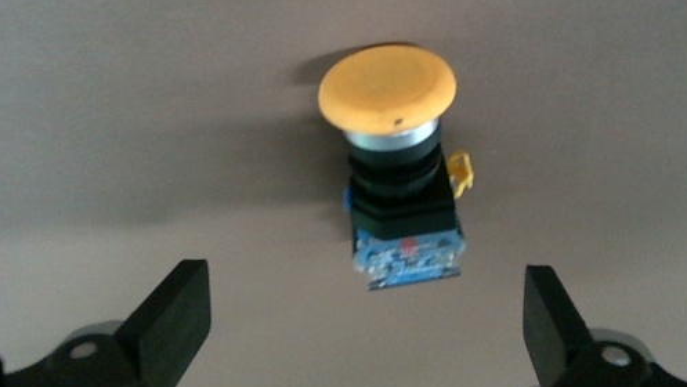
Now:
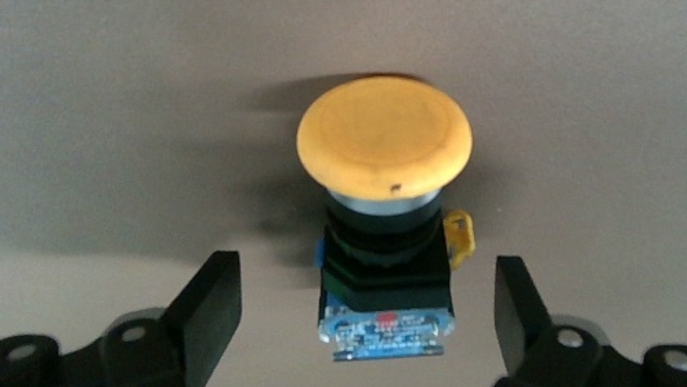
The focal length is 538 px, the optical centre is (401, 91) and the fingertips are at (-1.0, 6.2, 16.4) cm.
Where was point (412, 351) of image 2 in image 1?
[433, 274]
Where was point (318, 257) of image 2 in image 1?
[346, 201]
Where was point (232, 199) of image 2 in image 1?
[273, 164]
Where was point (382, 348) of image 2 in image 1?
[408, 274]
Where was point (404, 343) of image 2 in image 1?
[425, 267]
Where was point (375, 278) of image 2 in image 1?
[393, 208]
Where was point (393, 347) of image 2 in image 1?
[417, 272]
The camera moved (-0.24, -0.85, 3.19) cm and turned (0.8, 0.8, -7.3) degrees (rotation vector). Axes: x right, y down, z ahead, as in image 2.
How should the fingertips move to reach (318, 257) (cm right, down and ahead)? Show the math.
In image 1: (346, 201)
Lens distortion: small
With the camera's turn undone = (346, 201) rotated by (-0.8, -0.8, 7.3) degrees = (324, 201)
Shift in y = 201 - 257 = -56 px
Pixels from centre = 201 - 91 = 110 px
Depth = (focal length * move down - pixels from centre * move ahead) / shift = (538 * (-0.85) - 110 * 3.19) / (-56) = (-457.3 - 350.9) / (-56) = -808.2 / (-56) = 14.4 cm
Right of the camera = (x - centre x) * depth / focal length = (318 - 401) * 14.4 / 538 = -2.2 cm
Down from the camera = (y - centre y) * depth / focal length = (257 - 91) * 14.4 / 538 = 4.4 cm
From the fingertips = (right, down, depth) - fingertips = (-2.2, 4.4, 14.4) - (-1.0, 6.2, 16.4) = (-1.2, -1.8, -2.0) cm
Between the fingers? no
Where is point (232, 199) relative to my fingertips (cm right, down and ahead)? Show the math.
In image 1: (273, 164)
Lens distortion: small
With the camera's turn undone = (273, 164) rotated by (-0.8, -0.8, 7.3) degrees = (256, 154)
Shift in y = 154 - 199 = -45 px
Pixels from centre = 154 - 91 = 63 px
Depth = (focal length * move down - pixels from centre * move ahead) / shift = (538 * (-0.85) - 63 * 3.19) / (-45) = (-457.3 - 200.97) / (-45) = -658.27 / (-45) = 14.6 cm
Right of the camera = (x - centre x) * depth / focal length = (232 - 401) * 14.6 / 538 = -4.6 cm
Down from the camera = (y - centre y) * depth / focal length = (199 - 91) * 14.6 / 538 = 2.9 cm
From the fingertips = (right, down, depth) - fingertips = (-4.6, 2.9, 14.6) - (-1.0, 6.2, 16.4) = (-3.6, -3.3, -1.8) cm
Between the fingers? no
